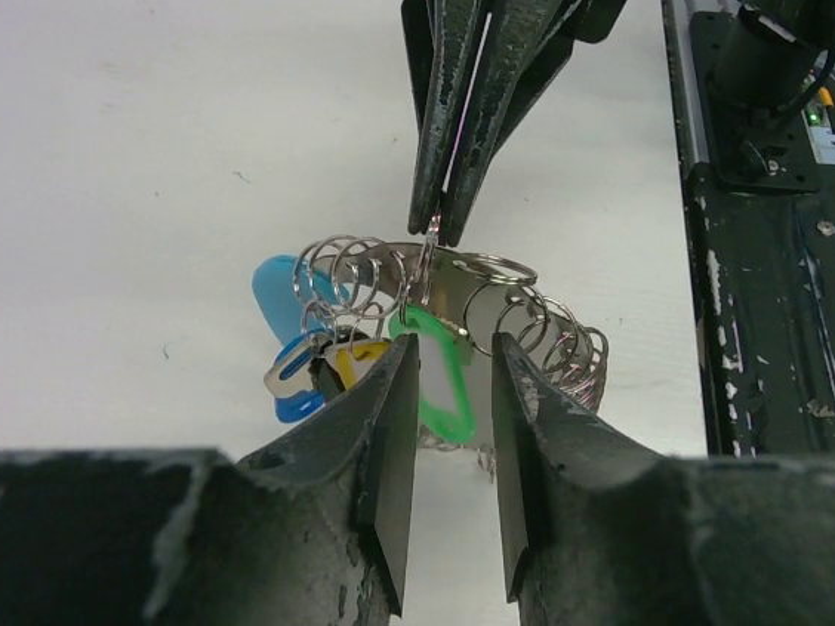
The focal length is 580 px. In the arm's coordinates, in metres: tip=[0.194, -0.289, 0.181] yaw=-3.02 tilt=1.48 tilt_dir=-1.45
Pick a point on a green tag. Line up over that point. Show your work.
Green tag: at (455, 426)
Going straight down, the gripper lands at: (452, 344)
Gap right in the image: about -0.001 m
Gap up in the image: about -0.009 m
Image right, in the arm's axes = (cos(yaw), sin(yaw)) = (cos(-3.02), sin(-3.02)) = (-0.993, -0.121)
Image up, in the arm's axes = (-sin(yaw), cos(yaw)) = (0.121, -0.993)
Move = gap right * image right + gap up * image up = -0.001 * (-0.993, -0.121) + (-0.009) * (0.121, -0.993) = (0.000, 0.009) m
Target = tip + move = (0.194, -0.289) + (0.000, 0.009) = (0.194, -0.280) m
Distance to move = sqrt(0.000^2 + 0.009^2) = 0.009 m
Lined up to begin with (within 0.02 m)? 0.009 < 0.02, so yes
